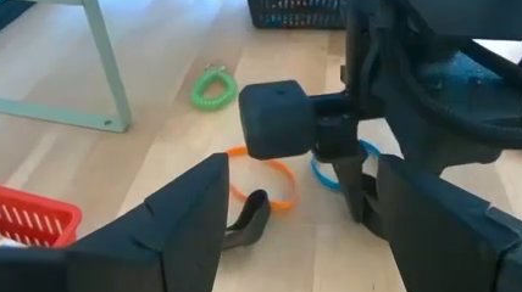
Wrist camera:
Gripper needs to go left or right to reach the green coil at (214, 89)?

left

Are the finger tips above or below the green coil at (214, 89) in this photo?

below

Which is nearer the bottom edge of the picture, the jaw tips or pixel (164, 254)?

pixel (164, 254)

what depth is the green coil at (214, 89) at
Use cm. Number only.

38.6

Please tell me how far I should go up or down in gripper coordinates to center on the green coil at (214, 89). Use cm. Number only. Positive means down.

6.3

